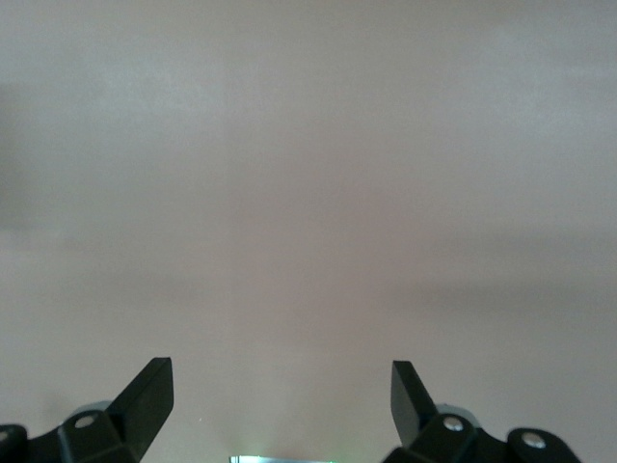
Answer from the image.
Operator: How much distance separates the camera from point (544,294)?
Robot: 54.7 cm
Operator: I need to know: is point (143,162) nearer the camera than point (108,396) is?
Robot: Yes
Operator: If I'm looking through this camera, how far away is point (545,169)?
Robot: 50.9 cm
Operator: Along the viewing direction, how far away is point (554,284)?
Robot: 54.2 cm
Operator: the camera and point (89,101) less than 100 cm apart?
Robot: Yes
